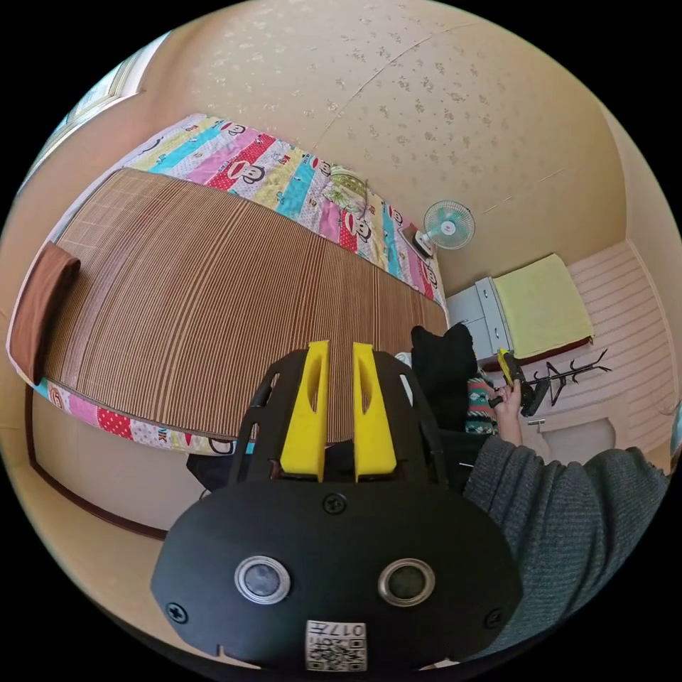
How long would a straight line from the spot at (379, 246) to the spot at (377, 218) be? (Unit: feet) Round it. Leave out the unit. 1
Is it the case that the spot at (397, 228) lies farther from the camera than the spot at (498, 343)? no
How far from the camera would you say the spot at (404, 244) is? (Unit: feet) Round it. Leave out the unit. 4
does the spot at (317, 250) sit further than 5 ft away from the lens no
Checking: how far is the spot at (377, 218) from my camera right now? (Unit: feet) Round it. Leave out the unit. 4
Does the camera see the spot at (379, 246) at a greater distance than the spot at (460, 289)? no
